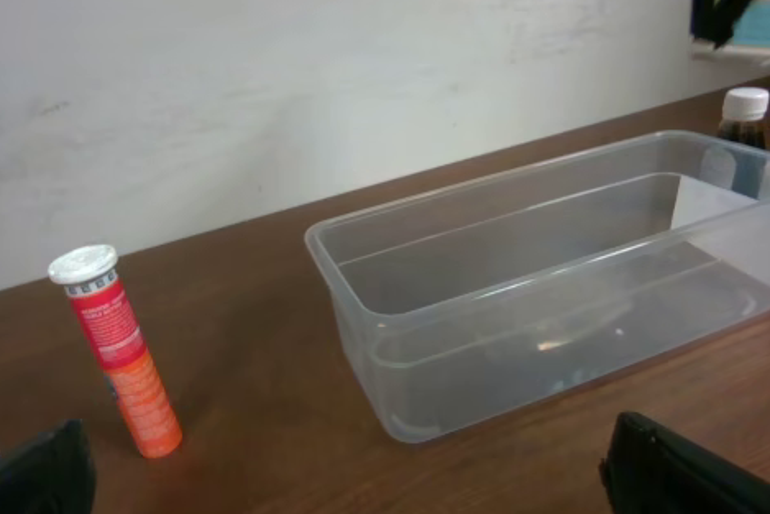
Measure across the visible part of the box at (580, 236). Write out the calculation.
Actual span ~ 15.6 cm
Edge pixels: (554, 160), (625, 365)
Span in the image = sqrt((625 - 554)**2 + (365 - 160)**2) = 217 px
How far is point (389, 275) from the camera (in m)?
0.393
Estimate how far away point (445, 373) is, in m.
0.291
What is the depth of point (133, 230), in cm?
61.5
